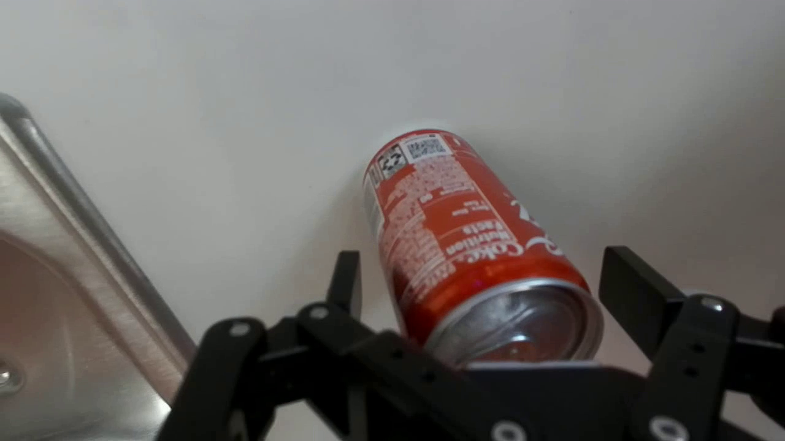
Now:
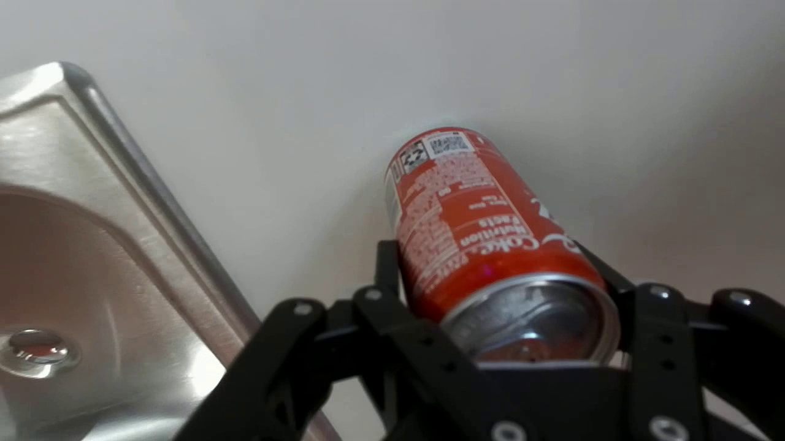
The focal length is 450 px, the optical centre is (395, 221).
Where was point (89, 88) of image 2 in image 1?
[23, 118]
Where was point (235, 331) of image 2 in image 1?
[174, 364]
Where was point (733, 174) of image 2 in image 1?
[685, 224]
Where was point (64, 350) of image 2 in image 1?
[6, 374]
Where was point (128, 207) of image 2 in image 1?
[63, 239]
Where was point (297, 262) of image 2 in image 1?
[243, 298]
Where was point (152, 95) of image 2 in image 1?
[90, 128]
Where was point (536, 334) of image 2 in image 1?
moved
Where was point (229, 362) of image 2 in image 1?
[171, 397]
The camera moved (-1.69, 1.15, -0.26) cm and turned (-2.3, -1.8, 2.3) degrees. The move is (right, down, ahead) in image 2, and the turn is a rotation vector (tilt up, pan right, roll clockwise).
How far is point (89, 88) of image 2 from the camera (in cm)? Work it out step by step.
Match in image 1: (23, 118)
Lens distortion: small
Without the rotation = (23, 118) rotated by (2.3, 1.8, -2.3) degrees = (39, 116)
Shift in x = 39 − 89 = -50 px
Pixels from centre = 39 − 395 = -356 px
Depth = (focal length × move right − pixels from centre × move ahead) / shift = (450 × (-1.69) − (-356) × (-0.26)) / (-50) = (-760.5 − 92.56) / (-50) = -853.06 / (-50) = 17.1 cm
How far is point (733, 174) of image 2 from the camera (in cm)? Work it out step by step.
Match in image 1: (685, 224)
Lens distortion: small
Without the rotation = (685, 224) rotated by (2.3, 1.8, -2.3) degrees = (705, 194)
Shift in x = 705 − 733 = -28 px
Pixels from centre = 705 − 395 = 310 px
Depth = (focal length × move right − pixels from centre × move ahead) / shift = (450 × (-1.69) − 310 × (-0.26)) / (-28) = (-760.5 − (-80.6)) / (-28) = -679.9 / (-28) = 24.3 cm
